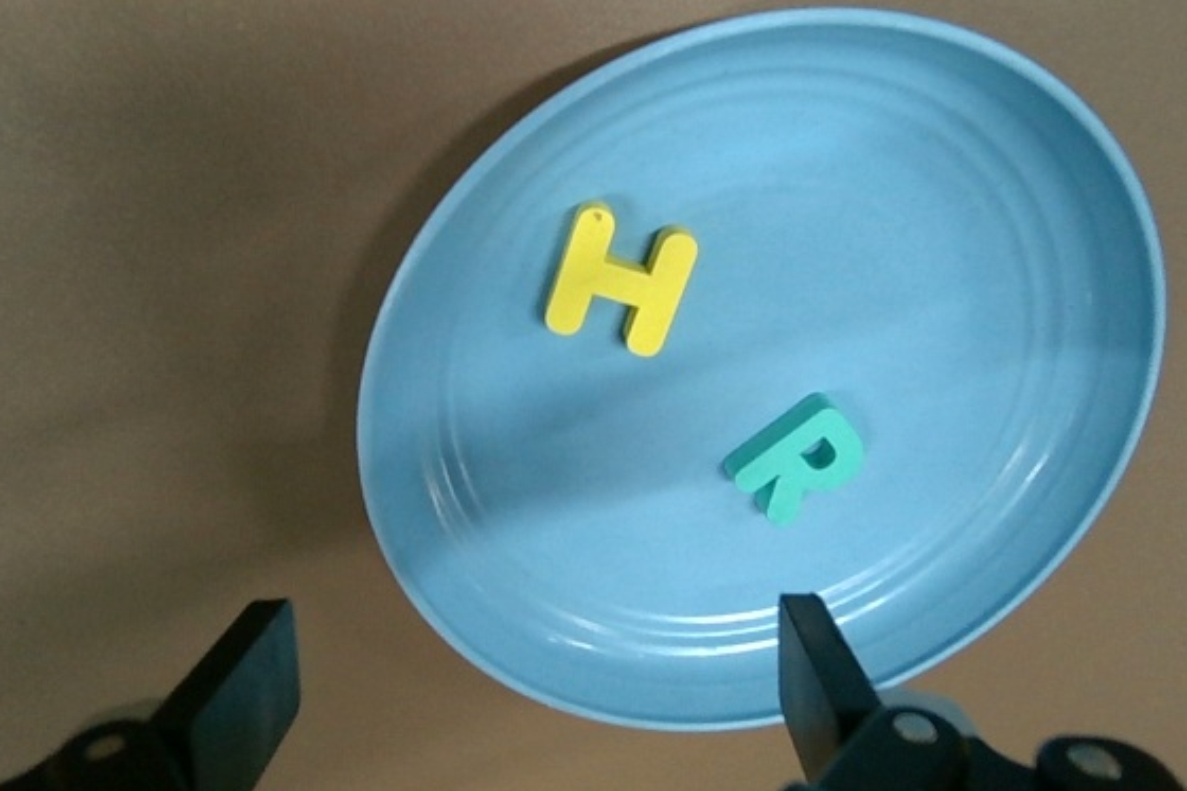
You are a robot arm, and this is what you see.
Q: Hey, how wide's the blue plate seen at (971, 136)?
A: approx. 19.2 centimetres
